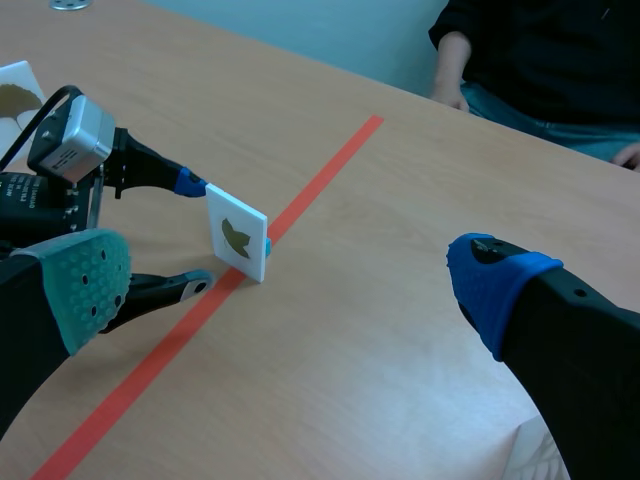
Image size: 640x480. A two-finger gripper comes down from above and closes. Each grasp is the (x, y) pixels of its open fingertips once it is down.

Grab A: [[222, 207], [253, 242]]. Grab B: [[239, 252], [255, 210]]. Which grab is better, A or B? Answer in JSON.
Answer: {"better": "B", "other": "too_narrow"}

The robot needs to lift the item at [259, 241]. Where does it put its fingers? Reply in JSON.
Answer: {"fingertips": [[202, 207], [274, 243]]}

